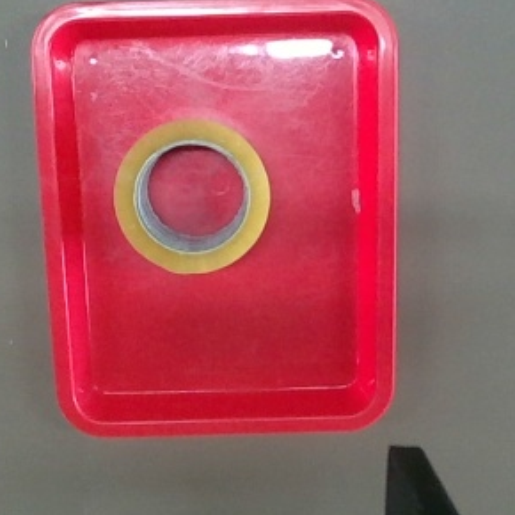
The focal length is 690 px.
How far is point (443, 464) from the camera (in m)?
0.578
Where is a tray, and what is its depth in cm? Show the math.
Pixel: (372, 245)
Endpoints: (212, 0), (227, 433)
Apparent span = sqrt((227 - 212)^2 + (433 - 0)^2) = 433 px
True span: about 33.2 cm
Depth = focal length * true span / apparent span = 690 * 33.2 / 433 = 52.9 cm
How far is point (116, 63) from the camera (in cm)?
52.5
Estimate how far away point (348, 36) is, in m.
0.517
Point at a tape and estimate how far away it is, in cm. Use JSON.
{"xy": [190, 192], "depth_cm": 54.1}
